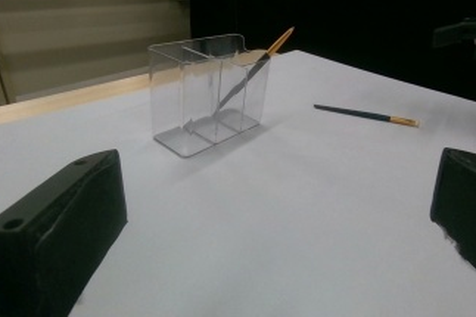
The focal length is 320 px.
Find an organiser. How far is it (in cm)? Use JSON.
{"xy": [208, 72], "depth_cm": 30.0}
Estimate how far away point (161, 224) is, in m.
0.247
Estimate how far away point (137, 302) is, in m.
0.191
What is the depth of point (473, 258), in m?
0.079
